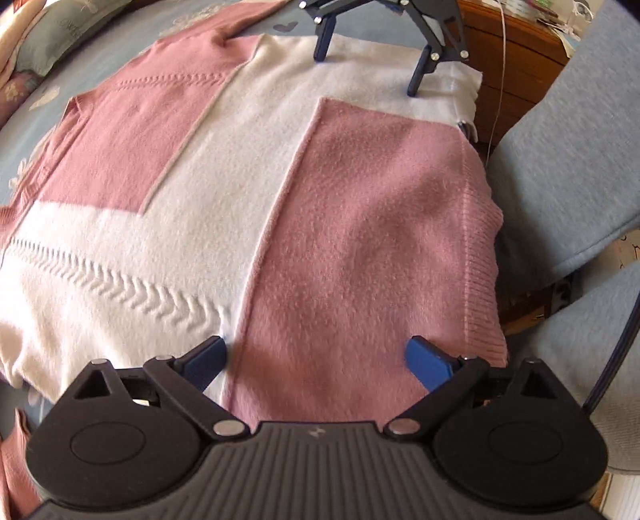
[request] Need to know how much deeper pixel (523, 194) is than pixel (543, 116).
A: 499mm
B: 104mm
C: 227mm
D: 47mm
[reply] D
[request] whats closer to the camera pixel (361, 147) or pixel (254, 300)
A: pixel (254, 300)
B: pixel (361, 147)
[reply] A
[request] Distance between the sweater located at (224, 192) and pixel (543, 116) please
A: 981mm
B: 513mm
C: 268mm
[reply] C
[request] What distance separates the sweater located at (224, 192) from the camera?
A: 538mm
B: 909mm
C: 318mm
D: 188mm
[reply] D
